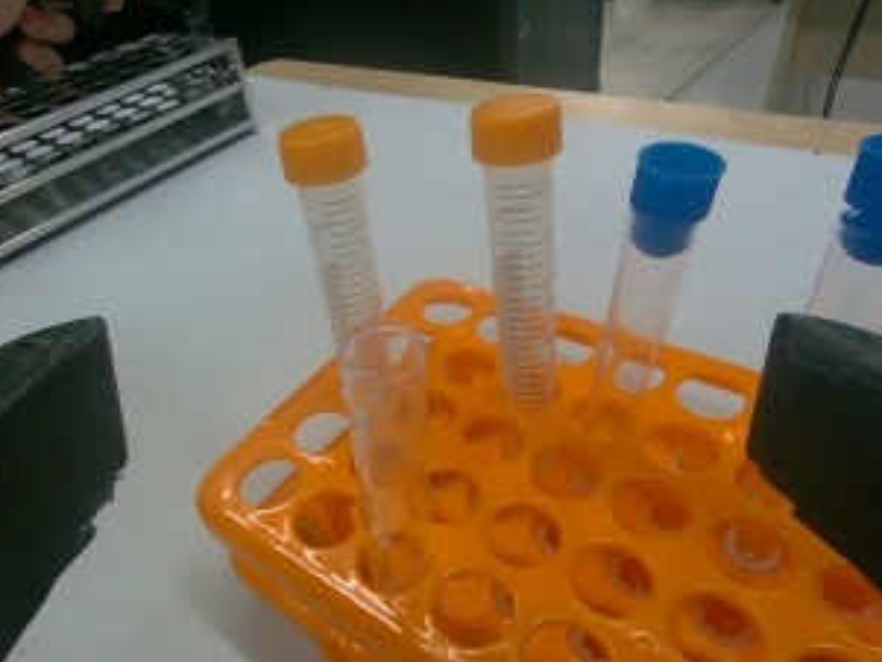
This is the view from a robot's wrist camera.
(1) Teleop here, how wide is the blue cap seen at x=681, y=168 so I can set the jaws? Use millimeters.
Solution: Just about 15 mm.
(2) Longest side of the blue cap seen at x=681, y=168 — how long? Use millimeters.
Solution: It's 23 mm long.
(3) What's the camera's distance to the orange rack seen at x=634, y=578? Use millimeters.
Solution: It's about 147 mm away.
